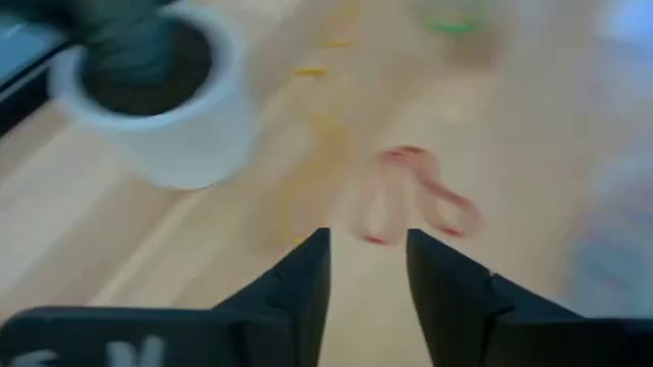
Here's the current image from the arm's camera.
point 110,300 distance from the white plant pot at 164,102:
12.2 centimetres
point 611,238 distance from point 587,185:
4.0 centimetres
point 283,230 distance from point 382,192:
7.3 centimetres
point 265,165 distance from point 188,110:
7.7 centimetres
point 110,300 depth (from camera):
19.5 centimetres
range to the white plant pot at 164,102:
17.3 centimetres
